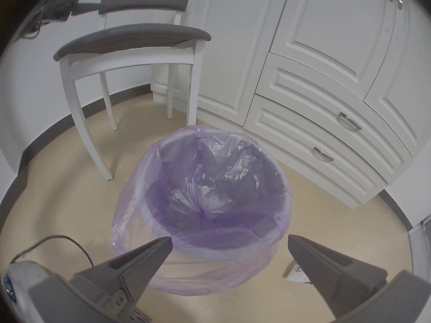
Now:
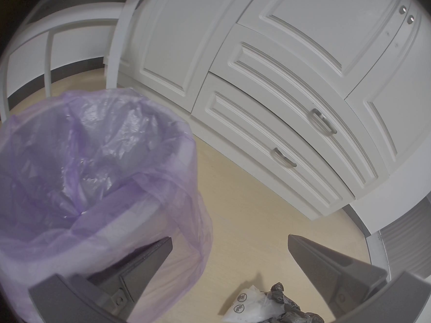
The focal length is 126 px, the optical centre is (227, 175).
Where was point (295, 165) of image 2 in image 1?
[332, 159]
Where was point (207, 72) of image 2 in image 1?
[254, 94]
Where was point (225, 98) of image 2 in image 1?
[270, 113]
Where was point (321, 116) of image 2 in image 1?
[347, 117]
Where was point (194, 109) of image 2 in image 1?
[245, 123]
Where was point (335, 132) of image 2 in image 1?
[360, 128]
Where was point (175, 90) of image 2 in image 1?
[227, 110]
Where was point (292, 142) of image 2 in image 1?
[327, 141]
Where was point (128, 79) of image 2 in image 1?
[182, 103]
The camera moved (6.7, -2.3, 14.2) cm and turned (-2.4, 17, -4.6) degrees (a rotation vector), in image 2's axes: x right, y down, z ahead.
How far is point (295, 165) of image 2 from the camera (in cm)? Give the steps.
Match in image 1: (332, 159)
Lens distortion: too large to triangulate
Estimated depth ~ 44.0 cm
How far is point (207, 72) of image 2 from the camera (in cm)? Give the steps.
Match in image 1: (254, 94)
Lens distortion: too large to triangulate
Estimated depth ~ 35.6 cm
